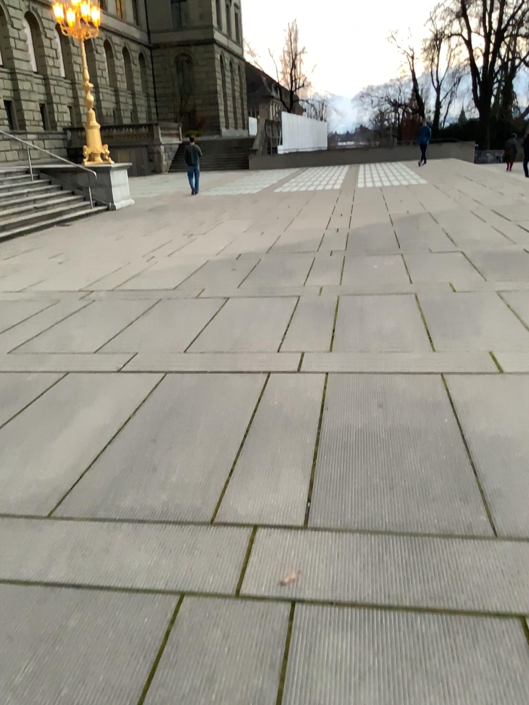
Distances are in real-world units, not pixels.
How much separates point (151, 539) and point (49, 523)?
49 cm

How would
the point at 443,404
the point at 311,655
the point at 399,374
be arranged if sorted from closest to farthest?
the point at 311,655, the point at 443,404, the point at 399,374

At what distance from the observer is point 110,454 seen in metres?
3.06

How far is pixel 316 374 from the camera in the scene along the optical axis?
3.92 m

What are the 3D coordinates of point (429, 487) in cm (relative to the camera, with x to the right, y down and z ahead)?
(74, 64, 261)

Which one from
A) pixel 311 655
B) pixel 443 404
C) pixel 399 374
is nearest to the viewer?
pixel 311 655

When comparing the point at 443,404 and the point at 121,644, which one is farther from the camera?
the point at 443,404

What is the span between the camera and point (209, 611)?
199cm

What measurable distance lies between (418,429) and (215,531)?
51.3 inches

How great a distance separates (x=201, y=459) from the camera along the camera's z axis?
2.94 meters

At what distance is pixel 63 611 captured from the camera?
202 centimetres

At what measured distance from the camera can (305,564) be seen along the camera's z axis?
2.17 metres

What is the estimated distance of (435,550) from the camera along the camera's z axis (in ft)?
7.27

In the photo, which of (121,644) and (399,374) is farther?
(399,374)

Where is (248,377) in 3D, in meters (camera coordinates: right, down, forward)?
(-0.10, 0.22, 3.95)

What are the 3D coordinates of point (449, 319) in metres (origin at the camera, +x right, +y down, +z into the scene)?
(1.51, -0.21, 4.74)

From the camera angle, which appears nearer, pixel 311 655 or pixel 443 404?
pixel 311 655

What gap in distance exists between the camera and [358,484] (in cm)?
266

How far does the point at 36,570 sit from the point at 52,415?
1466 mm

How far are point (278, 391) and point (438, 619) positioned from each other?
1959 mm

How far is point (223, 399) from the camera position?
364 centimetres

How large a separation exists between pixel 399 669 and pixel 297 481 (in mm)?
1060

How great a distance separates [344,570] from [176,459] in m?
1.13
